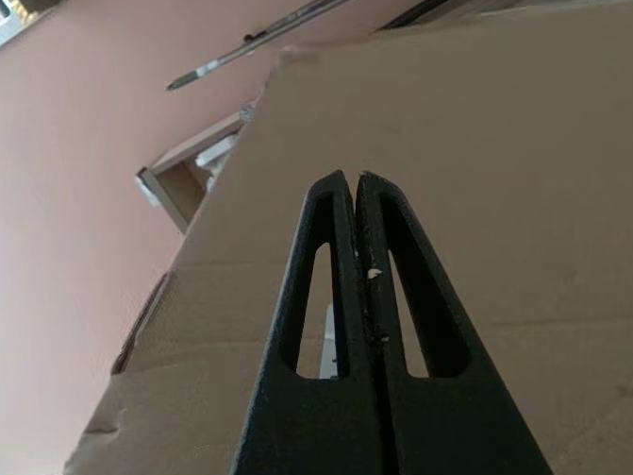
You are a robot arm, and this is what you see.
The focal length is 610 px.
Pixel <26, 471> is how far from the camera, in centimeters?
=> 190
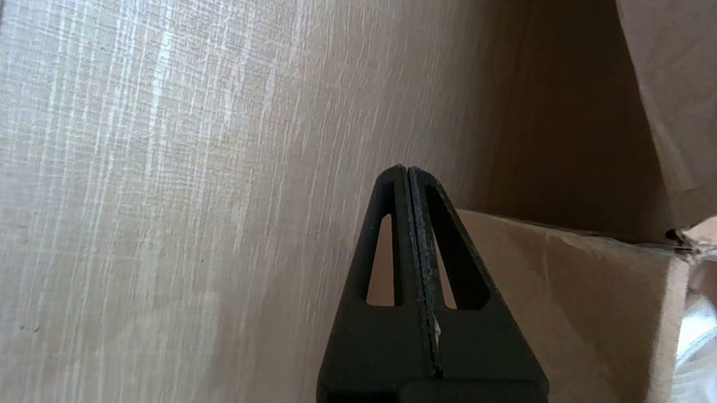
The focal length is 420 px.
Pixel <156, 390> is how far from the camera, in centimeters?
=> 18
